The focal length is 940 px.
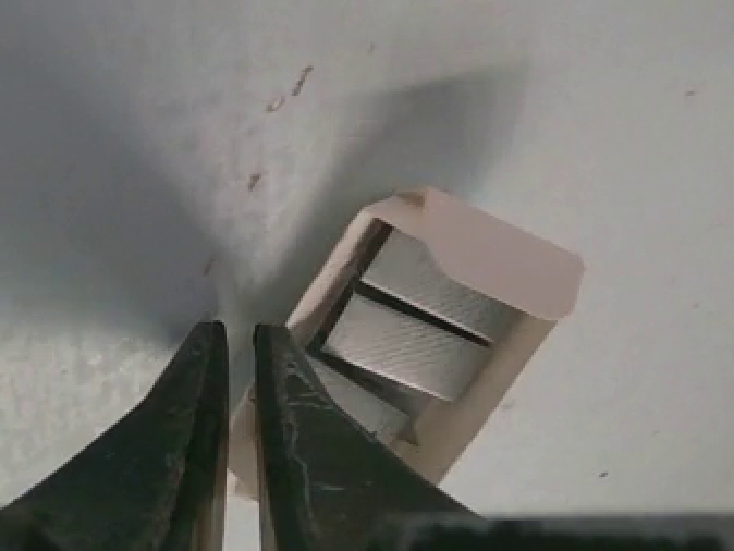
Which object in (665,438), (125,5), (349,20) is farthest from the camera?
(665,438)

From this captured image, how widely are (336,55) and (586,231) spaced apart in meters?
0.08

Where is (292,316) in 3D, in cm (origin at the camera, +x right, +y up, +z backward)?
(-1.2, -0.6, -15.1)

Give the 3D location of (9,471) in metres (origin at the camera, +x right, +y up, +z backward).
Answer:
(-0.058, -0.032, -0.146)

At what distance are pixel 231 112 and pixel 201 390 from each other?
0.04 metres

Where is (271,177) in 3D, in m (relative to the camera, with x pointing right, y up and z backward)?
(-0.014, 0.014, -0.135)

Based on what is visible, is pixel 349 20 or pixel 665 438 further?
pixel 665 438

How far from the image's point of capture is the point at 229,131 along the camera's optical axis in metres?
0.12

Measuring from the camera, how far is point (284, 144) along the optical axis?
132mm

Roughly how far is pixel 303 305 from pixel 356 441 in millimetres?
56

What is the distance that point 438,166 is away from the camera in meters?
0.15

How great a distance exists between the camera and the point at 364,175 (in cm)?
14.6

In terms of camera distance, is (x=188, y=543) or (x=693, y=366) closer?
(x=188, y=543)

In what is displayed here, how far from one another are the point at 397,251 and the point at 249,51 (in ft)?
0.15

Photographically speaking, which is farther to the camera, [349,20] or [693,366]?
[693,366]

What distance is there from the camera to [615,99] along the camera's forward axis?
0.17 meters

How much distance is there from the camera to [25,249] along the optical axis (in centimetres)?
11.9

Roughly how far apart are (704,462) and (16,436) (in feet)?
0.84

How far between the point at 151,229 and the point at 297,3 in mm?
37

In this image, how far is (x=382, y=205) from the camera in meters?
0.15

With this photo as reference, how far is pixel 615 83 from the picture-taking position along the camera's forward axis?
0.17m

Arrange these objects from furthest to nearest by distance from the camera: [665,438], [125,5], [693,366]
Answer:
[665,438] > [693,366] > [125,5]

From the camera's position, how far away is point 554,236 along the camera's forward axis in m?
0.19
